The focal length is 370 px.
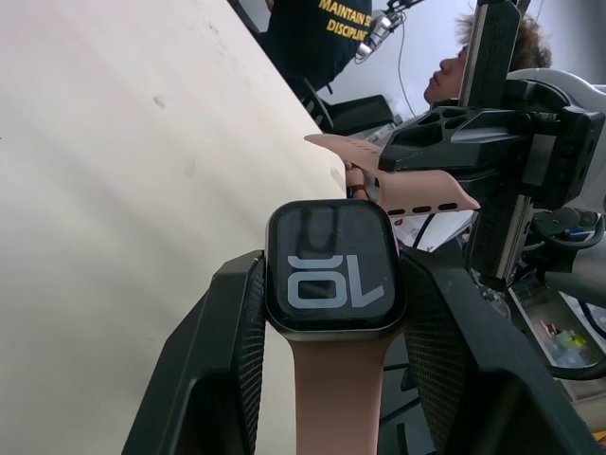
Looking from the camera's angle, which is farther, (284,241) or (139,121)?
(139,121)

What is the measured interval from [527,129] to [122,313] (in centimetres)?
16.8

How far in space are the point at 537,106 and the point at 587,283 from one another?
0.744 feet

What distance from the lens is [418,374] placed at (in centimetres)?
8.2

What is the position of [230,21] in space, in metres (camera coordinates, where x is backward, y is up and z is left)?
(-0.510, 0.289, 0.097)

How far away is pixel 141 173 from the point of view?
0.20 meters

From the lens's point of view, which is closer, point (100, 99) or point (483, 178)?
point (483, 178)

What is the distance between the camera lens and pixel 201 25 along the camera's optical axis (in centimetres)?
40.1

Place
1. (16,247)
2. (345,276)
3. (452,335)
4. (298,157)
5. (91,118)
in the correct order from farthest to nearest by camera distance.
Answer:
1. (298,157)
2. (91,118)
3. (16,247)
4. (345,276)
5. (452,335)

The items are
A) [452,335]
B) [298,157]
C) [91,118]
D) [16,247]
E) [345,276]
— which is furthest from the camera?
[298,157]

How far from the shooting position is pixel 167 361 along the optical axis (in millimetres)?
62

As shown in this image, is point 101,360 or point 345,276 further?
point 101,360

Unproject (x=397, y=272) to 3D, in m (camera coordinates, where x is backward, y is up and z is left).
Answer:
(-0.090, -0.010, -0.023)

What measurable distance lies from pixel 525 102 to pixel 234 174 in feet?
0.65

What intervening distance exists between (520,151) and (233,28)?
47.1 cm

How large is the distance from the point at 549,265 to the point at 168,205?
1.012 ft

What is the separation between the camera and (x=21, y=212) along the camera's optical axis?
132 mm

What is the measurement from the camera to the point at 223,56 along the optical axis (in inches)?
16.19

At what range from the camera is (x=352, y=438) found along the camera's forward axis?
0.10m

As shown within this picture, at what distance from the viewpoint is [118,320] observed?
142 mm

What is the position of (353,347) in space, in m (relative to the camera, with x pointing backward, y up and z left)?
(-0.088, -0.028, -0.012)

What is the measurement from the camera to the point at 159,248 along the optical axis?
180 millimetres

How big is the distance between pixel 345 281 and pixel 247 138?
27.7 cm
